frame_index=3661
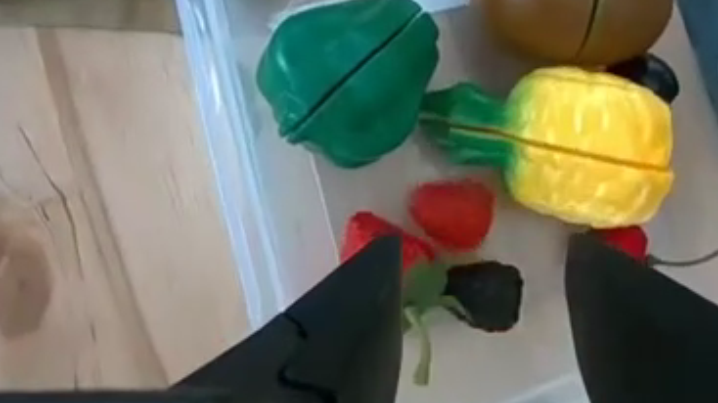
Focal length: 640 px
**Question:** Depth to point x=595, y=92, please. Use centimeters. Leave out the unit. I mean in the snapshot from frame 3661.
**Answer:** 17.8

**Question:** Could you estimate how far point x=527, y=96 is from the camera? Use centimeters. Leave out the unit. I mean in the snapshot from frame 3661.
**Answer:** 18.5

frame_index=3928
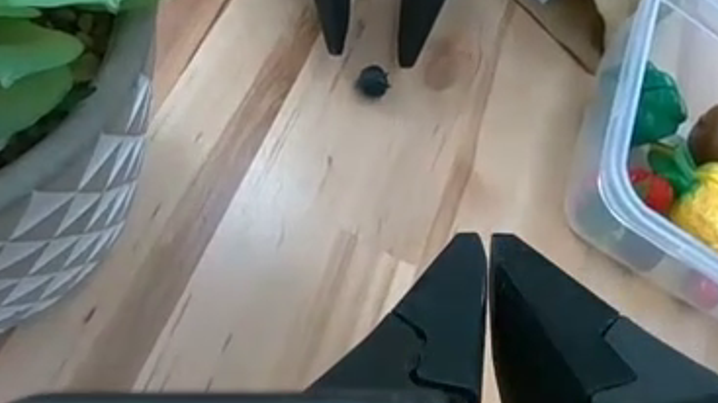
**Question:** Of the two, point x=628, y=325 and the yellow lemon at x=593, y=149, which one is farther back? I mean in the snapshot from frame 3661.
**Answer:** yellow lemon at x=593, y=149

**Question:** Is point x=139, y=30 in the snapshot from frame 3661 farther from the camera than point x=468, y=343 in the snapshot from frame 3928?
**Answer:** yep

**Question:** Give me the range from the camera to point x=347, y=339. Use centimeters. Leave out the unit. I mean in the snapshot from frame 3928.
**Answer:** 27.4

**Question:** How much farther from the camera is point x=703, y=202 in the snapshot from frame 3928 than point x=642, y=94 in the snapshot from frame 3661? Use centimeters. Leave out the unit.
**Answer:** 14.3

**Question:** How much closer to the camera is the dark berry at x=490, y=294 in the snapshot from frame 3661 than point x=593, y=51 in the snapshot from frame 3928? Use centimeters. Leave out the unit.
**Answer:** 18.3

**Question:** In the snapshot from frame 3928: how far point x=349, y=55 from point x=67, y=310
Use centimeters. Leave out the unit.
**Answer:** 16.7

